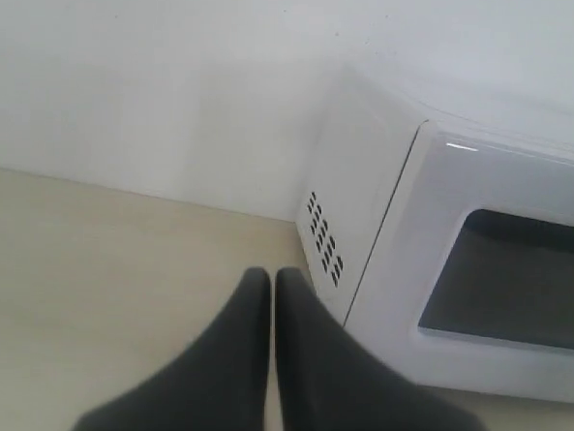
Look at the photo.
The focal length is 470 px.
Input: Depth ordering question: the spot at pixel (320, 48) in front of the spot at pixel (331, 323) relative to the camera? Return JSON.
Output: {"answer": false}
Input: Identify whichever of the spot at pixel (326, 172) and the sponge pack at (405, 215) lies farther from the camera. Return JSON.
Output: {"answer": null}
Input: Would you say the spot at pixel (399, 385) is behind the spot at pixel (102, 9), depth-wise, from the camera's view? Return JSON.
Output: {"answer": false}
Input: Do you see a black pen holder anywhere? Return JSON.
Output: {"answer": false}
Input: closer one? the microwave at (355, 178) / the spot at pixel (332, 425)
Return JSON.
Output: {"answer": "spot at pixel (332, 425)"}
